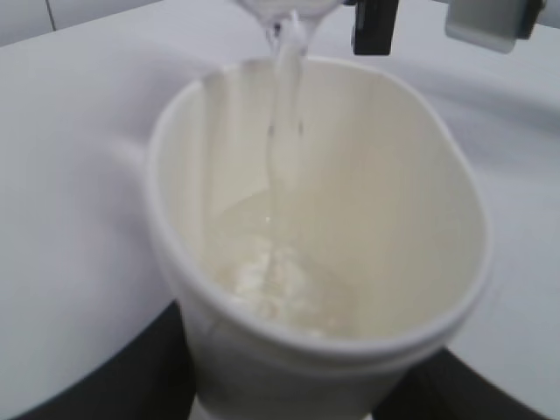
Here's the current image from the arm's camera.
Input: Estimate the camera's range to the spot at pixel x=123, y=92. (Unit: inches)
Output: 12.2
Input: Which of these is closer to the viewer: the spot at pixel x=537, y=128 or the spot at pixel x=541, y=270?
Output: spot at pixel x=541, y=270
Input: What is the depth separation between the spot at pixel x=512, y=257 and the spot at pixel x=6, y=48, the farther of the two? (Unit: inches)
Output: 6.1
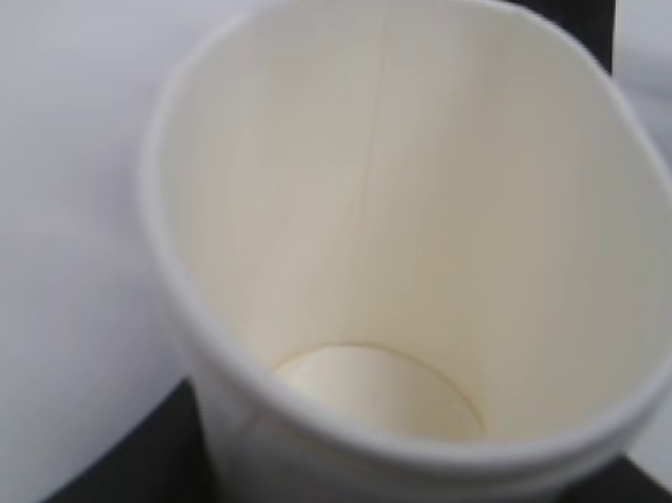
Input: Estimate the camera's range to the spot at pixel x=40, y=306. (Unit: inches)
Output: 7.9
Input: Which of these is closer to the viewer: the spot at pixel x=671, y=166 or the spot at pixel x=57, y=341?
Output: spot at pixel x=57, y=341
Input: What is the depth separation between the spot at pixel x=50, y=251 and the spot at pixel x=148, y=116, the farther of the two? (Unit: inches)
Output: 2.7
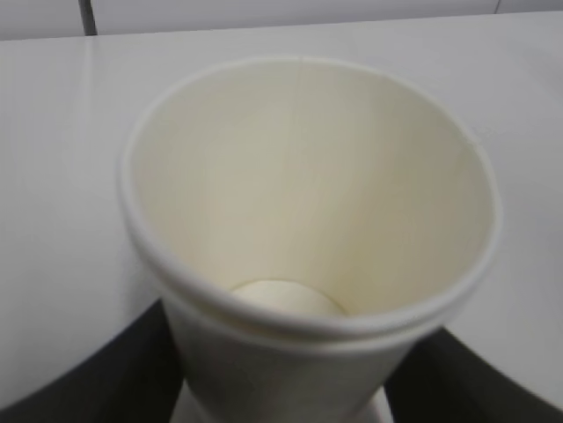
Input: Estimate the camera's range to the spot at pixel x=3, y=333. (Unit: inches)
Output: 5.2
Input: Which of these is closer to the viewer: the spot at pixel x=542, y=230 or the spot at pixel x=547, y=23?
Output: spot at pixel x=542, y=230
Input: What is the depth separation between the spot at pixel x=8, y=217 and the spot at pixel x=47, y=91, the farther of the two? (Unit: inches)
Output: 3.1
